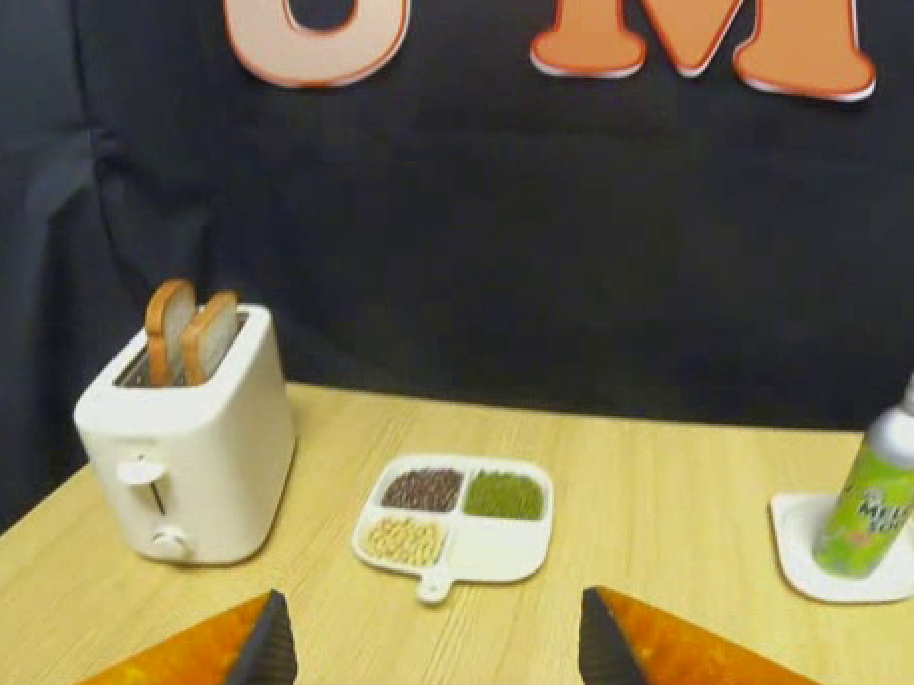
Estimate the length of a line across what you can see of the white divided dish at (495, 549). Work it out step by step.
Actual size ≈ 16.2 cm
Edge pixels: (357, 522), (551, 536)
Size in pixels = √((551 − 357)² + (536 − 522)²) = 195 px
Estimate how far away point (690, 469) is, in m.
0.596
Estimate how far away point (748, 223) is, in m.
0.622
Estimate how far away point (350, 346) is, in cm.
89.6
